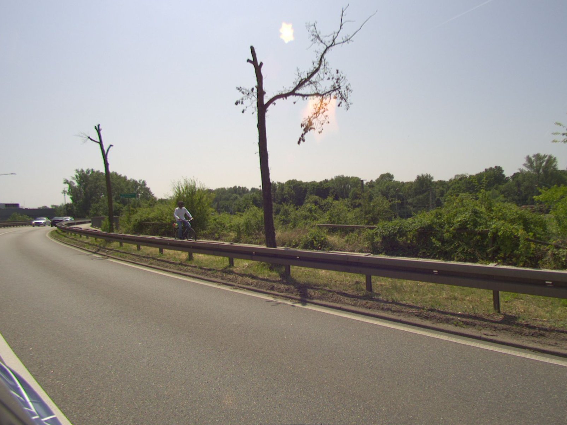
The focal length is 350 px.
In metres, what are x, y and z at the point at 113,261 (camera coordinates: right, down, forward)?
(-5.62, 1.60, 12.04)

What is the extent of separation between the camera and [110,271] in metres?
10.1

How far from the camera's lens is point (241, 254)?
798cm

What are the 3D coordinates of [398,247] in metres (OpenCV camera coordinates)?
(3.21, 0.94, 9.73)

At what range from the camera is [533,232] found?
7.73 meters

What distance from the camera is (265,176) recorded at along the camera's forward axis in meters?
8.42

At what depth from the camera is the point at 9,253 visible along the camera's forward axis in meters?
15.8

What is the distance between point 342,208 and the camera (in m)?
13.0

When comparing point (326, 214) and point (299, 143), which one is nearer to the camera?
point (299, 143)

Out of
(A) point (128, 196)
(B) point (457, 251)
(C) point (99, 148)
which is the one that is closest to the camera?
(B) point (457, 251)

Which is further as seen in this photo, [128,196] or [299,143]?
[128,196]

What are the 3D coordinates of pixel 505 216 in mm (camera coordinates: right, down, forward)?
(5401, 108, 8357)

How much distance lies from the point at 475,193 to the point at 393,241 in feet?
9.40

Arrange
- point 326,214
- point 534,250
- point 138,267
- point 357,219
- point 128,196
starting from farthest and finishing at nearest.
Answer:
point 128,196
point 326,214
point 357,219
point 138,267
point 534,250

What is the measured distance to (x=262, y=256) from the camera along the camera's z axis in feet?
28.4

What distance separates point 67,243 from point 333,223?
598 inches

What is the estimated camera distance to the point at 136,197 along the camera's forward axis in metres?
24.4

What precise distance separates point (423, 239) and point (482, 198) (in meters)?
2.30

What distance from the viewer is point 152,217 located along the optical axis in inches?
813

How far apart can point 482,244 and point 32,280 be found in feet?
35.6

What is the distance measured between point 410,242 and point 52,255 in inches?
531

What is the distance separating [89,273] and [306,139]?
679 centimetres
